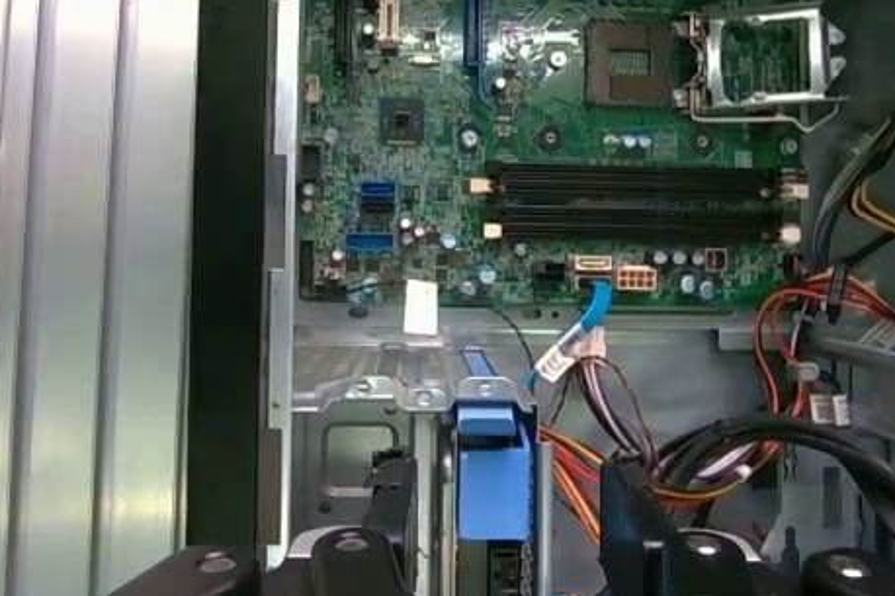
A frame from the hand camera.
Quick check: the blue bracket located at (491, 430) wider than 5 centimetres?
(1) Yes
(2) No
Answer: 2
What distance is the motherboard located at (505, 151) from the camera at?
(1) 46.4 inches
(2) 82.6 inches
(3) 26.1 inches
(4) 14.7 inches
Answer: 4
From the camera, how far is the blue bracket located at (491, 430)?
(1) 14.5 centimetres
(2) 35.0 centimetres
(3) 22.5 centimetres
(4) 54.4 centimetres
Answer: 3
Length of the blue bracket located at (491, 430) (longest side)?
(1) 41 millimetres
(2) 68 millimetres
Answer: 1
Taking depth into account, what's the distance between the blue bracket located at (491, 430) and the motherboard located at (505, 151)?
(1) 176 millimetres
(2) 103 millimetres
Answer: 1
